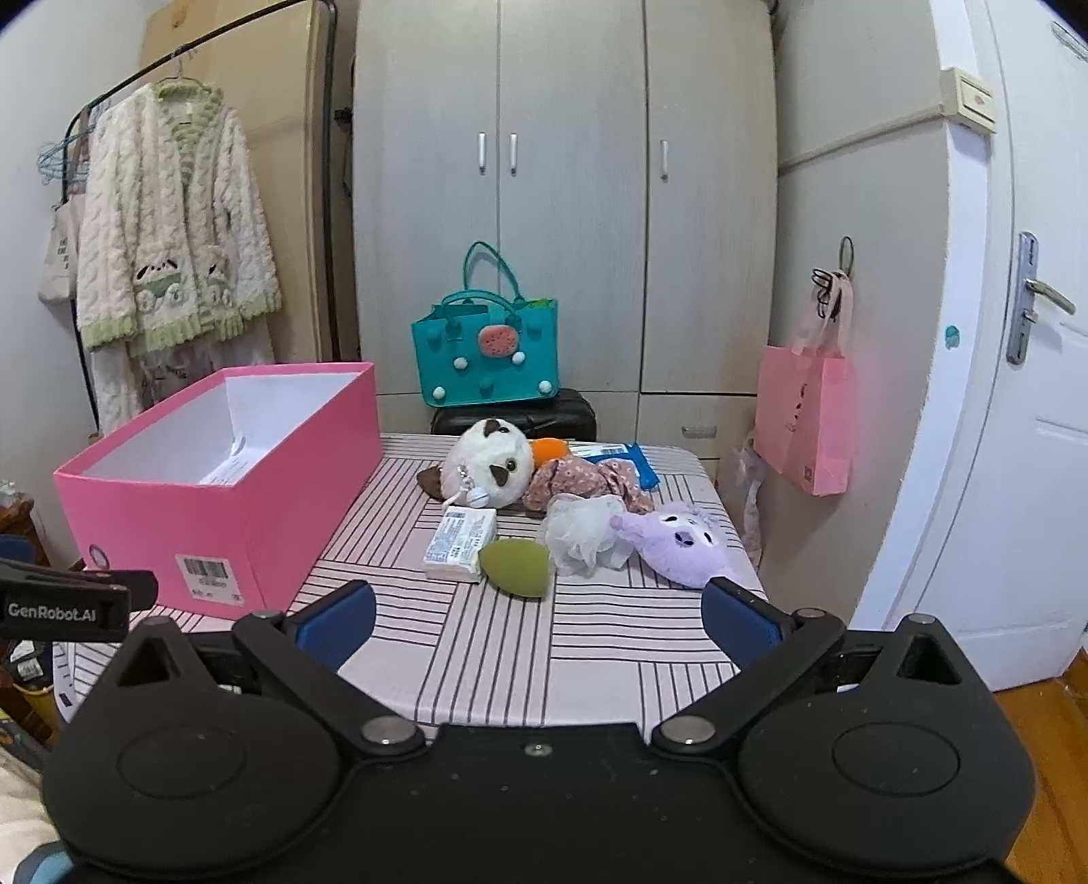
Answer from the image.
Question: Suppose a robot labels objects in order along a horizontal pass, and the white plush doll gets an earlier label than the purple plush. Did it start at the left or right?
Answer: Left

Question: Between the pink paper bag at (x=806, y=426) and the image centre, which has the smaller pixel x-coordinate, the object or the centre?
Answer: The centre

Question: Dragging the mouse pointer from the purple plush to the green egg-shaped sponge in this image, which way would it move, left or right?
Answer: Left

